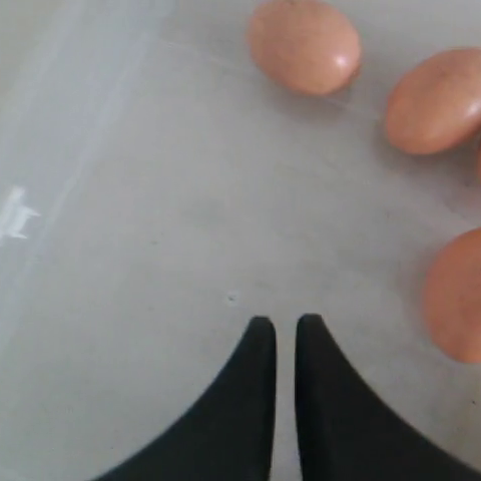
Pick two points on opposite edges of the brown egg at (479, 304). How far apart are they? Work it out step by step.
Physical size ≈ 5.2 cm
Opposite edges: (479, 228), (479, 362)
Size in the image = 362 − 228 = 134 px
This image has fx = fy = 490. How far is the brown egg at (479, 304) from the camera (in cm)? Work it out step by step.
Depth = focal length × physical size / size in the image = 490 × 5.2 / 134 = 19.0 cm
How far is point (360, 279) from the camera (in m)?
0.24
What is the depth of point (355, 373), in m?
0.09
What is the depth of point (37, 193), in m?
0.26
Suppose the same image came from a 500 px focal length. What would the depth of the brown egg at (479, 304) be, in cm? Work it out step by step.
Depth = focal length × physical size / size in the image = 500 × 5.2 / 134 = 19.4 cm
